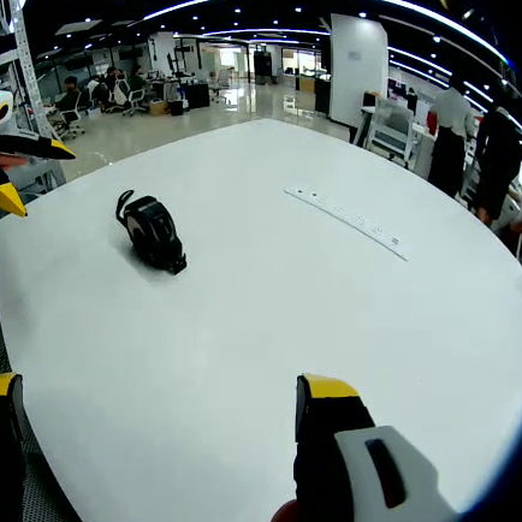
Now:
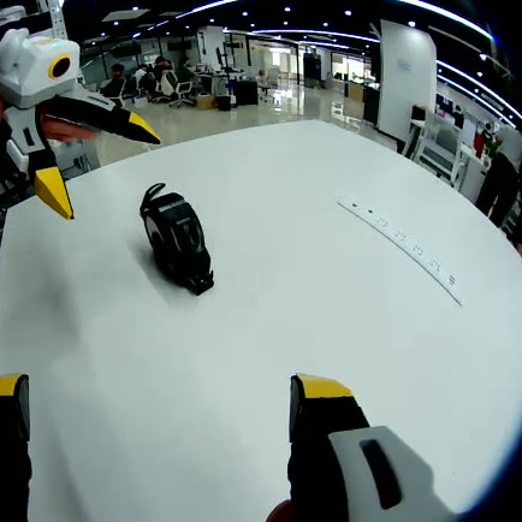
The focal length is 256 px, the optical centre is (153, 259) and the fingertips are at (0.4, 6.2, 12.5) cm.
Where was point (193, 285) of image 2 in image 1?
[171, 267]
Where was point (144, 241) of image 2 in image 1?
[124, 238]
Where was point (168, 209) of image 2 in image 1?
[146, 209]
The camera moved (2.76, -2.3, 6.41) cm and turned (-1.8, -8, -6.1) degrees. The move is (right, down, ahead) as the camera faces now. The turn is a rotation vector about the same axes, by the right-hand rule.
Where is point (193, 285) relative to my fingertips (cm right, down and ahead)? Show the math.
Same point in image 1: (171, 267)
Lens distortion: small
With the camera's turn undone = (171, 267) rotated by (1.8, 8, 6.1) degrees = (207, 263)
Shift in y = 263 - 285 = -22 px
Pixels from centre = 263 - 259 = 4 px
Depth = (focal length * move down - pixels from centre * move ahead) / shift = (256 * (-2.3) - 4 * 6.41) / (-22) = (-588.8 - 25.64) / (-22) = -614.44 / (-22) = 27.9 cm
Right of the camera = (x - centre x) * depth / focal length = (193 - 153) * 27.9 / 256 = 4.4 cm
Down from the camera = (y - centre y) * depth / focal length = (285 - 259) * 27.9 / 256 = 2.8 cm
Offset = (right, down, depth) - fingertips = (4.4, 2.8, 27.9) - (0.4, 6.2, 12.5) = (4.0, -3.4, 15.4) cm
Would the fingertips close on that exact spot? no
